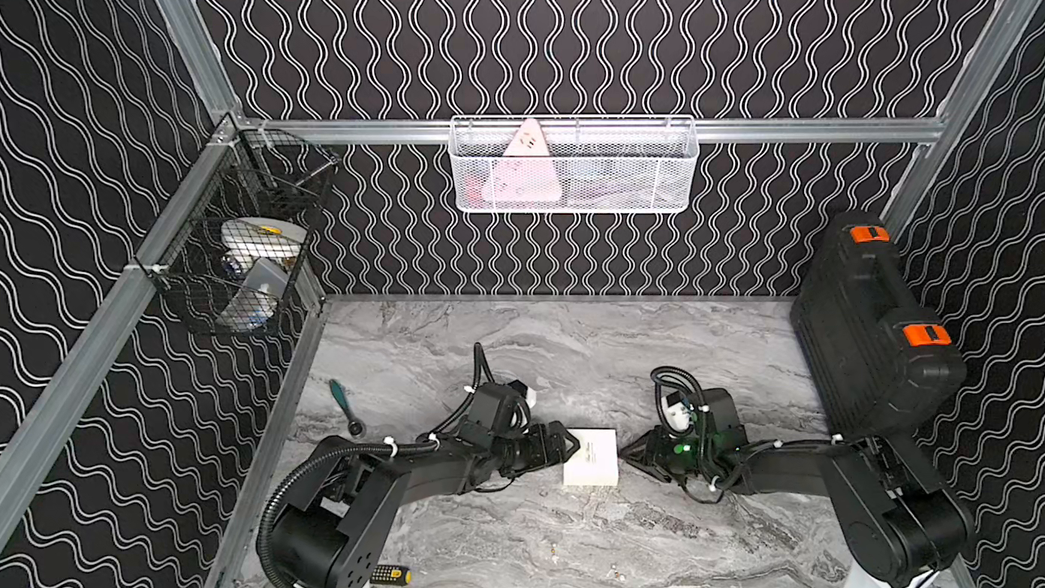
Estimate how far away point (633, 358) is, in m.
1.13
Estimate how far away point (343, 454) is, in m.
0.52
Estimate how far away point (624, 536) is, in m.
0.90
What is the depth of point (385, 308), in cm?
121.3
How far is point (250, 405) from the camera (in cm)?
102.4
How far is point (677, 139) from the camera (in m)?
0.95
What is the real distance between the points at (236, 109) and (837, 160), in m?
1.04
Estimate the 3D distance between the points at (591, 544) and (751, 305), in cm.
64.2
